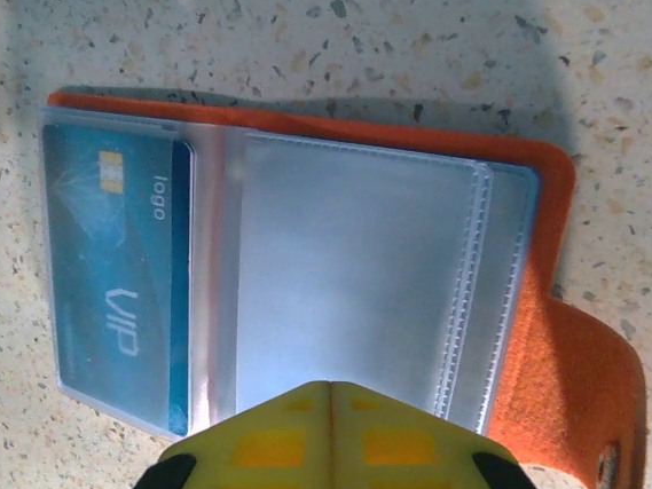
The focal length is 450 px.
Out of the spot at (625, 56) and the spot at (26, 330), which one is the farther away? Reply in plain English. Looking at the spot at (625, 56) and the spot at (26, 330), the one further back is the spot at (26, 330).
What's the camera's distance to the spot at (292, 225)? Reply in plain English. The range from the camera to the spot at (292, 225) is 104 millimetres.
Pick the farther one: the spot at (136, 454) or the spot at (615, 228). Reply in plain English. When the spot at (136, 454) and the spot at (615, 228) are compared by camera distance, the farther is the spot at (136, 454).
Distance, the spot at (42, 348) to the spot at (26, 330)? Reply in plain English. Taking depth into account, the spot at (42, 348) and the spot at (26, 330) are 10 millimetres apart.
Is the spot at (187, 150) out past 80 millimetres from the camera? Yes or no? Yes
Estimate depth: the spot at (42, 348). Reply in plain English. The camera sees the spot at (42, 348) at a depth of 170 millimetres.
